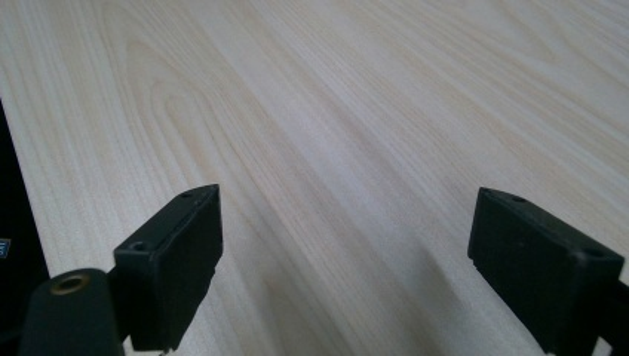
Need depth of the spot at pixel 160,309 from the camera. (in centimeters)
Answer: That's 6 cm.
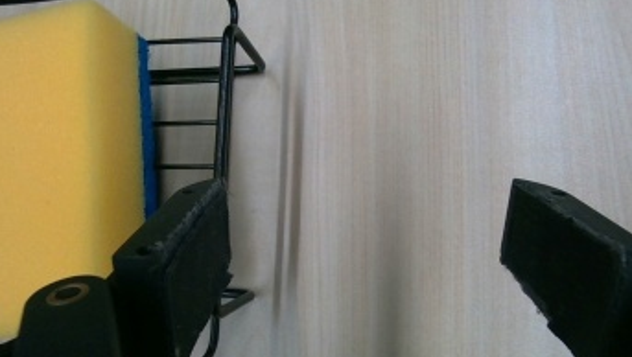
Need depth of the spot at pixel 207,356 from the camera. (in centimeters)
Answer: That's 17 cm.
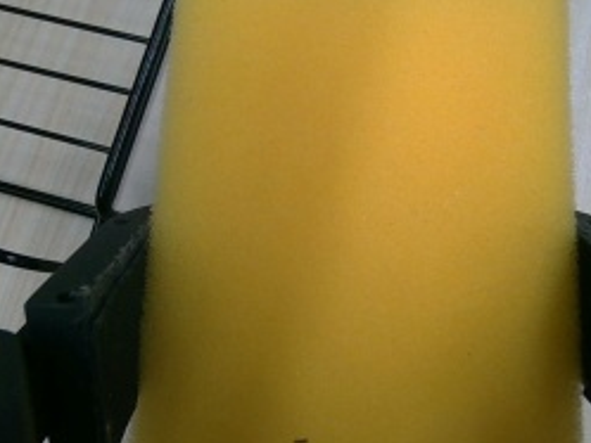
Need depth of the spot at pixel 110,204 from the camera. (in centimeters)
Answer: That's 14 cm.
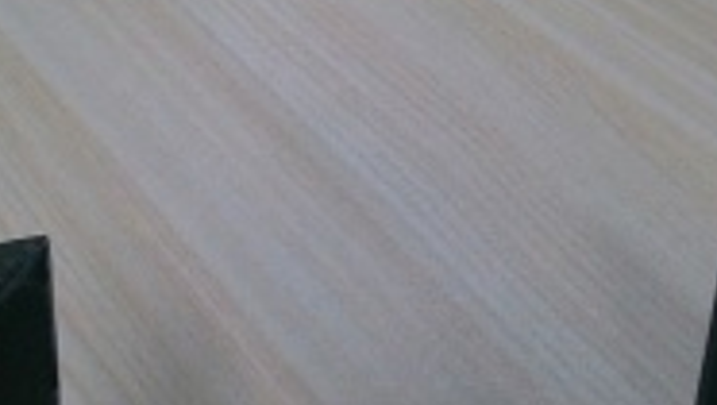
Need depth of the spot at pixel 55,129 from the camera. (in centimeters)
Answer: That's 16 cm.
